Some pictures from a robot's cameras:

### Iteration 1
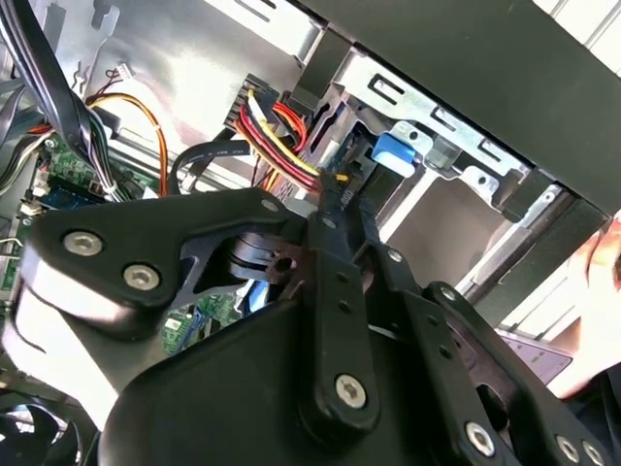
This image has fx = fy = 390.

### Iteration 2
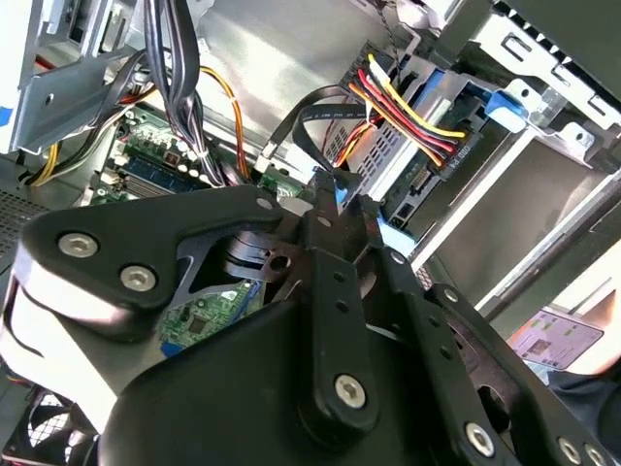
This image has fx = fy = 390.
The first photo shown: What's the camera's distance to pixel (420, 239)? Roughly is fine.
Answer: 245 mm.
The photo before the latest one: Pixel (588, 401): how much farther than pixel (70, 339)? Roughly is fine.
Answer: 435 mm.
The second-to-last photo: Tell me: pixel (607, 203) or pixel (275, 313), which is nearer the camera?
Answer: Pixel (275, 313).
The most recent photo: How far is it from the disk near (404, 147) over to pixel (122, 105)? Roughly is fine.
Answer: 199 mm.
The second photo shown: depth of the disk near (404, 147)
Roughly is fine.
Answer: 182 mm.
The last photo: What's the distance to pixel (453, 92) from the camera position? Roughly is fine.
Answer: 169 mm.
